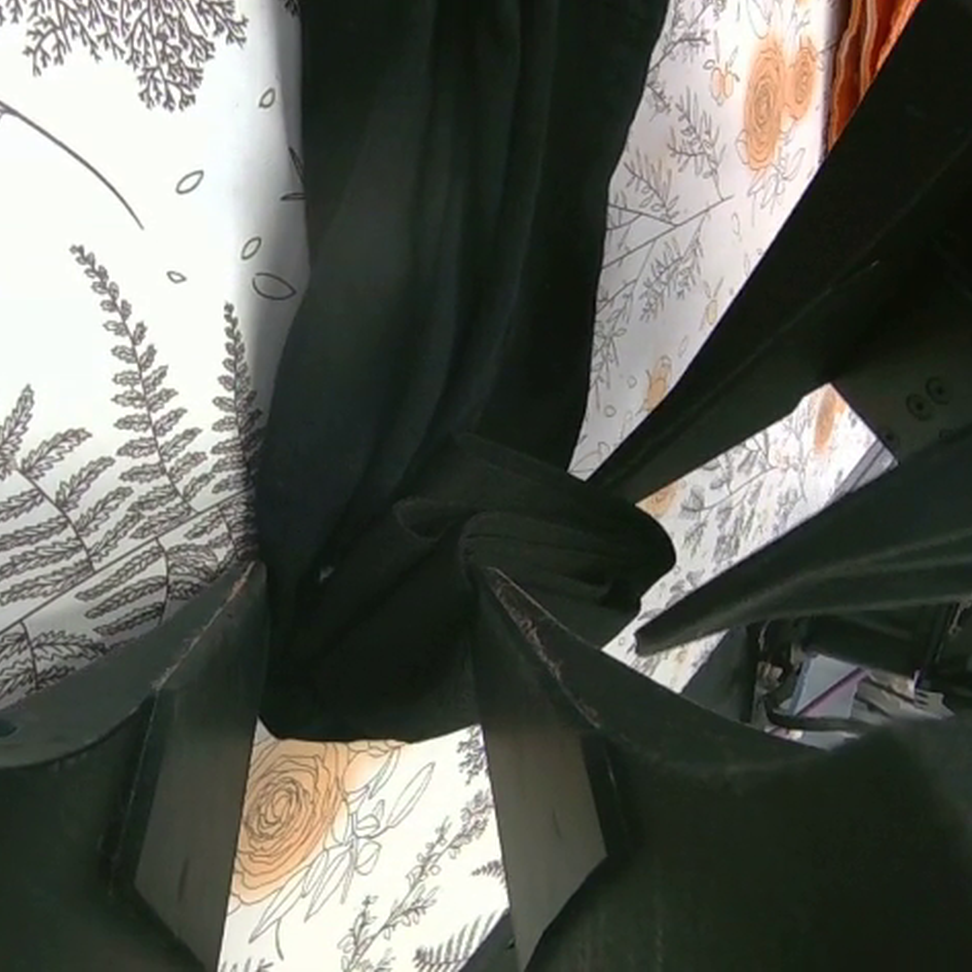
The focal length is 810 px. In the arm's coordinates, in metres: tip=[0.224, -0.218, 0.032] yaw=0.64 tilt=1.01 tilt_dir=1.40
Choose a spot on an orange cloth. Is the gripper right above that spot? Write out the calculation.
Orange cloth: at (878, 27)
Spot straight below the gripper: (364, 583)
Gap right in the image ≈ 0.300 m
Gap up in the image ≈ 0.154 m
Image right, in the arm's axes = (cos(yaw), sin(yaw)) = (cos(0.64), sin(0.64)) = (0.802, 0.597)
Image up, in the arm's axes = (-sin(yaw), cos(yaw)) = (-0.597, 0.802)
Move = gap right × image right + gap up × image up = 0.300 × (0.802, 0.597) + 0.154 × (-0.597, 0.802) = (0.149, 0.303) m
Target = tip + move = (0.224, -0.218) + (0.149, 0.303) = (0.373, 0.085) m
Distance to move = √(0.149² + 0.303²) = 0.338 m
Lined up (within 0.02 m)? 0.338 ≥ 0.02, so no
